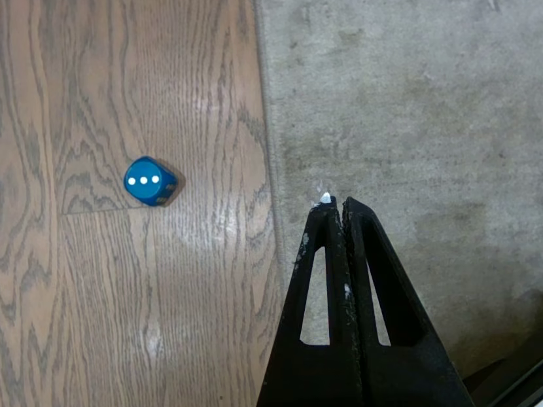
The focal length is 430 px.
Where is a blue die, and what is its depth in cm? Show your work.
Position in the image: (150, 183)
Edge pixels: (137, 198), (161, 166)
Apparent size = sqrt((161 - 137)**2 + (198 - 166)**2) = 40 px
Actual size ~ 5.0 cm
Distance from the camera = focal length * actual size / apparent size = 430 * 5.0 / 40 = 53.8 cm
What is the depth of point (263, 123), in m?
0.567
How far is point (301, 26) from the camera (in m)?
0.561
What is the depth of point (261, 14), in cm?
56.1
